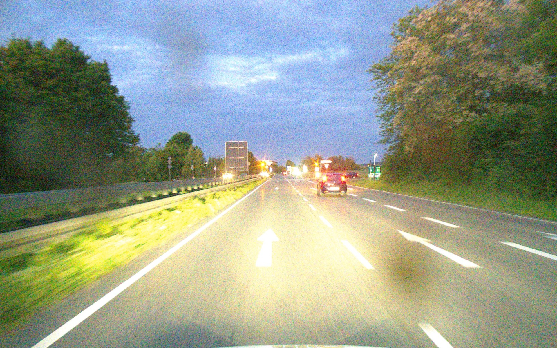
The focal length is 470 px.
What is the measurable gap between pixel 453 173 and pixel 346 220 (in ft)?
70.3

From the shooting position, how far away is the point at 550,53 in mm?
17549

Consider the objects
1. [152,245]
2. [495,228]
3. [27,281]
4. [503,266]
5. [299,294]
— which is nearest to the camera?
[27,281]

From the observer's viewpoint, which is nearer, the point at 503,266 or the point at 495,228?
the point at 503,266

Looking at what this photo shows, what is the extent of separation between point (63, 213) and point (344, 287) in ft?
19.8

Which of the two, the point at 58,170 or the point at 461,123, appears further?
the point at 58,170

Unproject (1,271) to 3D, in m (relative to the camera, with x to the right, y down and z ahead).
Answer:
(-3.04, 1.03, 5.05)

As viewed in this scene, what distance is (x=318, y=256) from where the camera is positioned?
8781 millimetres

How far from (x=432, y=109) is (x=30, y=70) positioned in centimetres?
2932

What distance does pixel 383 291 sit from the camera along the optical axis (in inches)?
242

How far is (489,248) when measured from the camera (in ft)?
31.7

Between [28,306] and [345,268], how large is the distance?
4625mm

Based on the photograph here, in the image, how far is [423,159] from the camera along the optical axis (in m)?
44.7

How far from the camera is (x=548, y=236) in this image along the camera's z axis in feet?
37.7

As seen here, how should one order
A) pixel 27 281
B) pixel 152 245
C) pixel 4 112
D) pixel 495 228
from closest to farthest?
1. pixel 27 281
2. pixel 152 245
3. pixel 495 228
4. pixel 4 112

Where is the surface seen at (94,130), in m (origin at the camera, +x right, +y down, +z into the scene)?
(-16.49, -3.39, 40.92)

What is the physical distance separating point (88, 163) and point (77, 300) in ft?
134

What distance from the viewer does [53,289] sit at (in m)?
5.55

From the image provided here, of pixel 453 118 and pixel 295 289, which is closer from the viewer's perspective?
pixel 295 289

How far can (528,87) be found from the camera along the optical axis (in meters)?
31.6

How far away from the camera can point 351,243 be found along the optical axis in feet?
34.1

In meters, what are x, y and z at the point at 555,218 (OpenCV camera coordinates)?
(9.19, 1.53, 15.81)

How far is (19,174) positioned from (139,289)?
3030 centimetres
